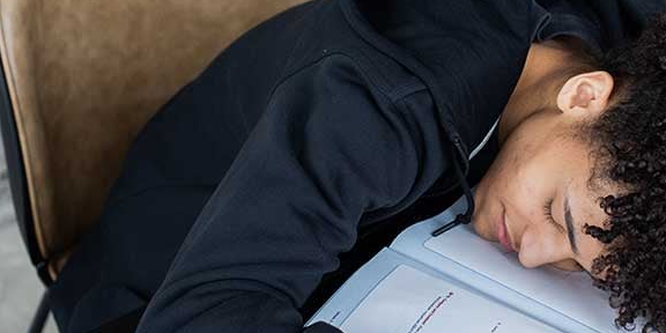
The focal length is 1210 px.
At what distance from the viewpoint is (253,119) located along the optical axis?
1251 millimetres

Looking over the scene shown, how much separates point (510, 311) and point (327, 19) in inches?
12.3

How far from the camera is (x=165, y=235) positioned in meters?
1.33

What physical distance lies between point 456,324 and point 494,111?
0.66 ft

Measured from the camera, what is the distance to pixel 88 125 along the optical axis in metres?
1.47

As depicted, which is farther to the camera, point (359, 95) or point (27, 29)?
point (27, 29)

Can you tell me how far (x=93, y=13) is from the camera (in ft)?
4.64

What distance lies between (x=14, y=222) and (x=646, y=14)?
1.42 meters

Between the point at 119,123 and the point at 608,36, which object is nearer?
the point at 608,36

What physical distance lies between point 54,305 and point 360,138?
58cm

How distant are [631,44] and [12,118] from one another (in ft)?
2.17

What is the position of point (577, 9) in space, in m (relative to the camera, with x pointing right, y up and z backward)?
(0.25, 0.16, -1.21)

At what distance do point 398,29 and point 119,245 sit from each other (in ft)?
1.49

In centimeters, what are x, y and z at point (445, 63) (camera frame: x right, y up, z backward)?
(10, 9, -105)

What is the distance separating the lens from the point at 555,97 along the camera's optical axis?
1132 mm

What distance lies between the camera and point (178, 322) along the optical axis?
946mm

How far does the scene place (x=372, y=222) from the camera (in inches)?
44.4

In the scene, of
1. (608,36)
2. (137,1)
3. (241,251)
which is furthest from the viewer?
(137,1)

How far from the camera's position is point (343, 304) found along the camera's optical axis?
1.05m

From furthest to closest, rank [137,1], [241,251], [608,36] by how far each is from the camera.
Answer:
[137,1] > [608,36] > [241,251]

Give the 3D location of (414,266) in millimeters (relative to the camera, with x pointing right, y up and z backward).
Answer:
(74, -91, -1105)

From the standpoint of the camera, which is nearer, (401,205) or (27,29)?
(401,205)

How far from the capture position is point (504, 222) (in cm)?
110
